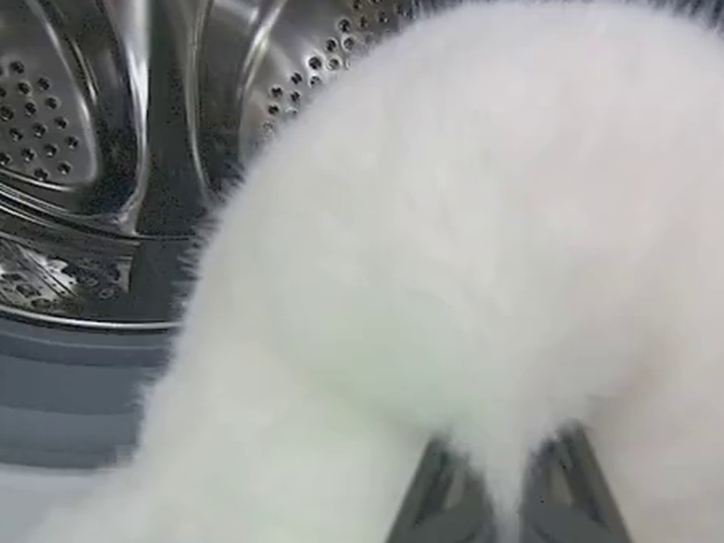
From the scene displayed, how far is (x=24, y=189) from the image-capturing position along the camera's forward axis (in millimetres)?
672

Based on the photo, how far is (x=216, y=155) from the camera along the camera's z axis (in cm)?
69.4

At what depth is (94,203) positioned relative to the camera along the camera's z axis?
688mm

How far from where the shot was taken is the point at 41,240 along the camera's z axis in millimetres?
672

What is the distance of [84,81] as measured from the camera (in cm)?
65.7

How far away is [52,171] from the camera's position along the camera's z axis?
67.7 cm

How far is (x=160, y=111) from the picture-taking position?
67.3cm

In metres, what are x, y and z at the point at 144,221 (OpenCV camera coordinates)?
(-0.174, -0.038, 0.702)

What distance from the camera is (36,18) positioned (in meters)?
0.633

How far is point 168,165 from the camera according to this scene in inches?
27.21

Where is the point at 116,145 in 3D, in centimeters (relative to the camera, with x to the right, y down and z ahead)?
(-18.7, -9.5, 67.9)
